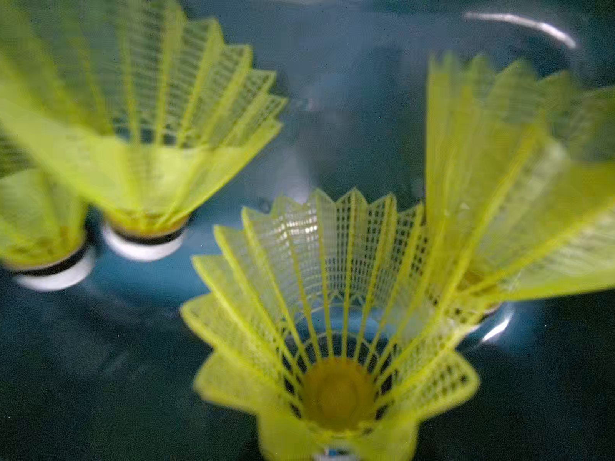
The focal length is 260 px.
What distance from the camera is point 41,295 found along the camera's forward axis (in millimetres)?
131

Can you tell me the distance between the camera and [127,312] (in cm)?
14.5

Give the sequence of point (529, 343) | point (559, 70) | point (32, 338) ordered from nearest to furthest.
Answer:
point (559, 70) < point (529, 343) < point (32, 338)

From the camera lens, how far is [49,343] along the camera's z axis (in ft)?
0.415

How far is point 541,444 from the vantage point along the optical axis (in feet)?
0.263

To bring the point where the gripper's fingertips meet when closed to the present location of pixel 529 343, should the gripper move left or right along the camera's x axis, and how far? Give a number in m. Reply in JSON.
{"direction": "right", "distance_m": 0.081}

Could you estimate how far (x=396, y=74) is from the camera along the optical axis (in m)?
0.076

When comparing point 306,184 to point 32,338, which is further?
point 32,338

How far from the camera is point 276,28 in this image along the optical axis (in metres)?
0.077

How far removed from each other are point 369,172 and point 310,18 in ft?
0.151

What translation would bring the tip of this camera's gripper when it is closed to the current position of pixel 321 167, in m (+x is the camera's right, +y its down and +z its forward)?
(-0.002, -0.071, -0.002)

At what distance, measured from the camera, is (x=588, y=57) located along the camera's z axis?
6.3 cm

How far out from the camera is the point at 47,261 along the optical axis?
4.25 inches

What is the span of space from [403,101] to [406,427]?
0.086 meters

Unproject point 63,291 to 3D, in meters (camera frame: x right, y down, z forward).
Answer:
(-0.121, 0.028, 0.137)

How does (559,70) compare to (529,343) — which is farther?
(529,343)

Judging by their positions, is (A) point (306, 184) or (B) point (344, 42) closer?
(B) point (344, 42)

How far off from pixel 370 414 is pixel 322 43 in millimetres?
119

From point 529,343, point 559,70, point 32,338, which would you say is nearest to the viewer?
point 559,70

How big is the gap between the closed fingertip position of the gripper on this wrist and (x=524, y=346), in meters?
0.080

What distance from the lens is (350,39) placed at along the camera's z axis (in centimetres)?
7.5

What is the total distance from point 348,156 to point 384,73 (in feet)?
0.084

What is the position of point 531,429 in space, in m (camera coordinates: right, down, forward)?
(0.078, 0.065, 0.084)

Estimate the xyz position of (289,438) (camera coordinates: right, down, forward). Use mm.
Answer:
(-4, 49, 65)

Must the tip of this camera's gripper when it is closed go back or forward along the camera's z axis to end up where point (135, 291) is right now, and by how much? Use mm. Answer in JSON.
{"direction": "forward", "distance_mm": 44}

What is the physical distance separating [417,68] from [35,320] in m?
0.184
